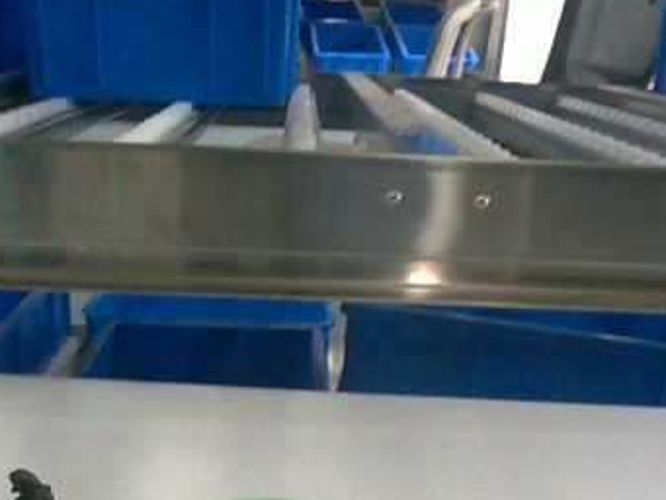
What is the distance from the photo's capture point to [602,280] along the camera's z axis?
1.829 ft

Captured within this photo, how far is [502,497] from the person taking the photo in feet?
1.582

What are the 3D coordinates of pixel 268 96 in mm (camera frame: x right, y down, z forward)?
(-81, -190, 1007)

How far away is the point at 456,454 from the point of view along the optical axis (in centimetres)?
52.1

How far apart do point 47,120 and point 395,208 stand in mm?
530

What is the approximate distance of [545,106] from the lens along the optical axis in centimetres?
138.6

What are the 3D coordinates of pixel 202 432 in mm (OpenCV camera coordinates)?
(-90, 125, 525)

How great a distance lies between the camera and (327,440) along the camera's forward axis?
0.524m

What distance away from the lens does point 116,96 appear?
100.2cm

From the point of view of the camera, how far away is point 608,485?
0.502 meters

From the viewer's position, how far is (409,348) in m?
0.823

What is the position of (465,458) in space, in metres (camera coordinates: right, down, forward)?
(0.090, 0.141, 0.519)

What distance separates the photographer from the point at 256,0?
0.971 metres
